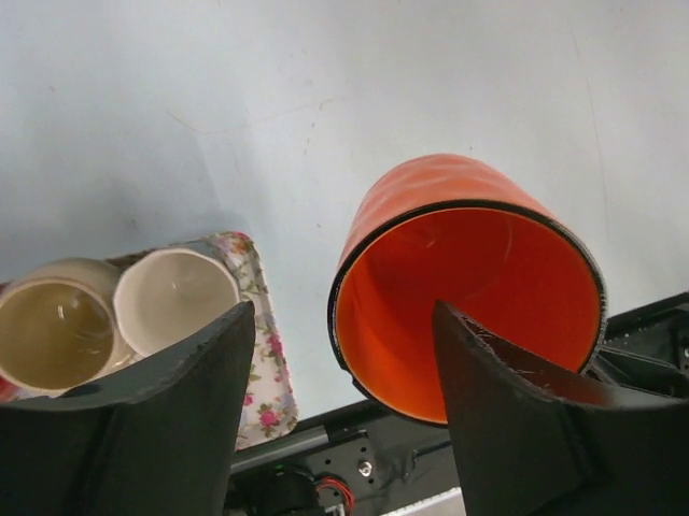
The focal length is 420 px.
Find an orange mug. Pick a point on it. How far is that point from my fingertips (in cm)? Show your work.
Where the fingertips would meet: at (342, 311), depth ≈ 14.9 cm
Orange mug: at (446, 230), depth ≈ 20.1 cm
Ahead = object depth − fingertip depth = 20.1 − 14.9 = 5.2 cm
Right of the fingertips ≈ 4.9 cm
Down from the fingertips ≈ -3.2 cm
Distance = √(ahead² + right² + down²) = √(5.2² + 4.9² + (-3.2)²) = 7.8 cm
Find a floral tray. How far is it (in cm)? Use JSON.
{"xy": [269, 413], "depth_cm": 42.9}
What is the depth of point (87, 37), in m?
0.351
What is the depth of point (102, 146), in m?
0.365
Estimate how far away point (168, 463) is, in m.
0.078
